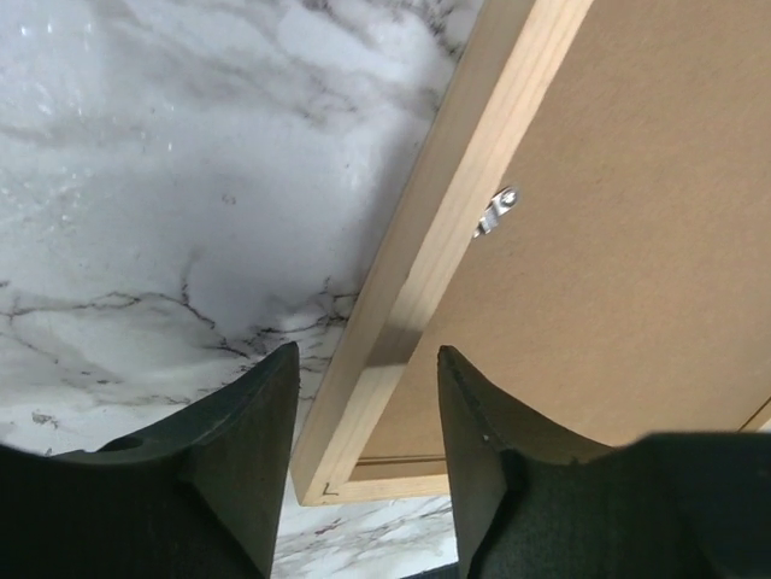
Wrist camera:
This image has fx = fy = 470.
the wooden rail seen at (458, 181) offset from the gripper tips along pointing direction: 0.7 inches
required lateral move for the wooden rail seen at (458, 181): Right
